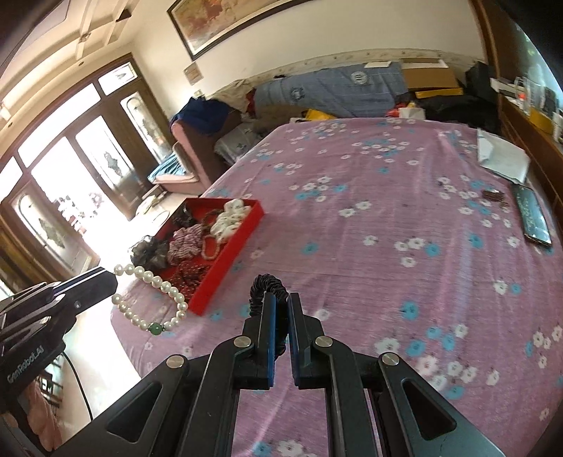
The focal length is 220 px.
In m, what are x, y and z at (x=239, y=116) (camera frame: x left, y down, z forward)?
(0.385, -1.263, 1.873)

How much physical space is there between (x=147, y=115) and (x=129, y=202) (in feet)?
5.037

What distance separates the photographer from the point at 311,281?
289mm

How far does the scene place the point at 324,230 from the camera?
34.4 centimetres

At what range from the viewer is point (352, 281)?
0.878 ft

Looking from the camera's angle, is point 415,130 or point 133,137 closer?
point 415,130

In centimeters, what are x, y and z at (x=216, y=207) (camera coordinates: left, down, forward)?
(14.1, -8.2, 48.1)

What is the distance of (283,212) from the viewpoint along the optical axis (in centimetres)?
40.9

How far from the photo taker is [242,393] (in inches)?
8.33

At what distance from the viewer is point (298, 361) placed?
0.072 metres

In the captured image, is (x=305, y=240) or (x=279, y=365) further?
(x=305, y=240)

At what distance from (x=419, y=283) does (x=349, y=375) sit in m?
0.228

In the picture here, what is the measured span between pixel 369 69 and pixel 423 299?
5.461 feet

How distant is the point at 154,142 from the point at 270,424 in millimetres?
4002

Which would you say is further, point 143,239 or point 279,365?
point 143,239

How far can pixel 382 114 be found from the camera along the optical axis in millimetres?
1199

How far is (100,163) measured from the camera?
2.324 metres
